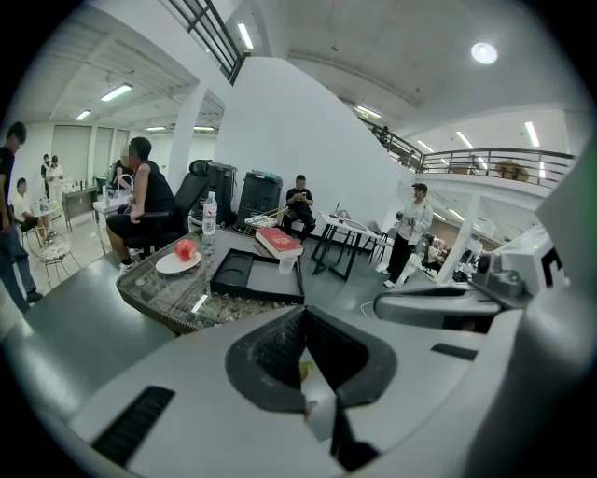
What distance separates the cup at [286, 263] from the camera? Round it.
2 ft.
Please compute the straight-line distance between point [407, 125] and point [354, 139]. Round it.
16 ft.
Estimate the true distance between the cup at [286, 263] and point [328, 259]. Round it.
6 ft.
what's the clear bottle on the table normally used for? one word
Drinking
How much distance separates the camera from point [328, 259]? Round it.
8 ft.
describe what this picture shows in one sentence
A fisheye view from above a gripper shows a white-walled, two-level room with several people sitting and standing, and a table holding a bottle, a red item on a plate, a black tray and a red book.
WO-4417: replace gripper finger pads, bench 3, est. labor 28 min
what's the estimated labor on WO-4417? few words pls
28 min
